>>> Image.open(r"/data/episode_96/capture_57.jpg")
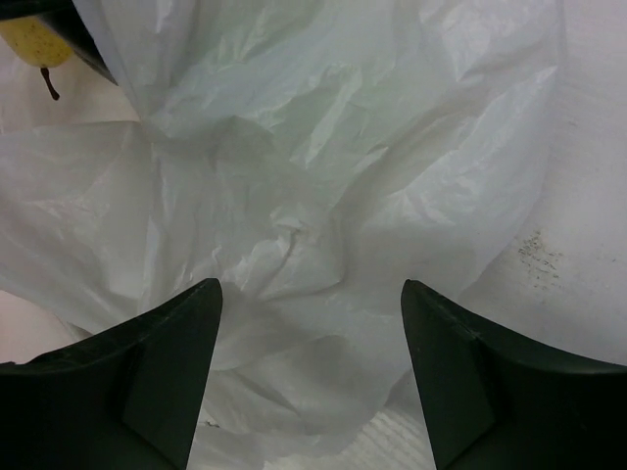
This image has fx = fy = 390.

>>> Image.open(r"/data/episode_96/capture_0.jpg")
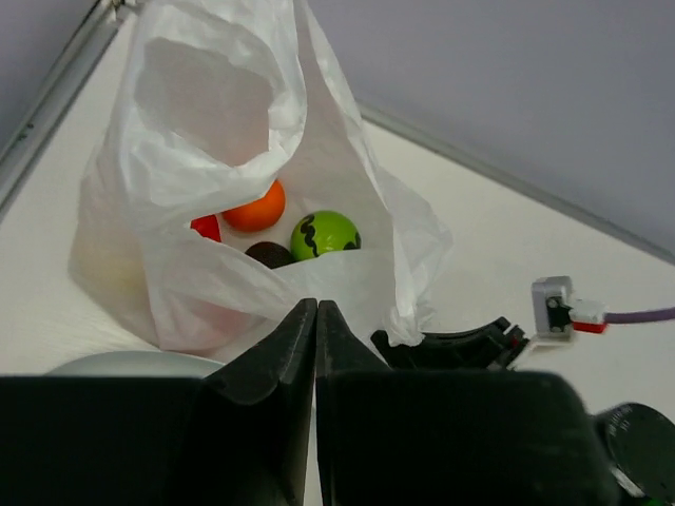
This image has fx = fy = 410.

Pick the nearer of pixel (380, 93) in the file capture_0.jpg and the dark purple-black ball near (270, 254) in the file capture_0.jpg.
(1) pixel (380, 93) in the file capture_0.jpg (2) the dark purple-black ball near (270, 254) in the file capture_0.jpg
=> 2
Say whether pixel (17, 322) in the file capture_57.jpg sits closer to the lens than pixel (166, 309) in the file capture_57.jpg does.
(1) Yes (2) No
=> 2
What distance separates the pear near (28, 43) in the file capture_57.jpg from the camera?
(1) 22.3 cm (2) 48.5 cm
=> 1
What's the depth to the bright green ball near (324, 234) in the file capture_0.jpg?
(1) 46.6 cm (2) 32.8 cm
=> 1
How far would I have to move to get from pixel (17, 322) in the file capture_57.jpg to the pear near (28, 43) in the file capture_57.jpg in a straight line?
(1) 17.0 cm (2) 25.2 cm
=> 1
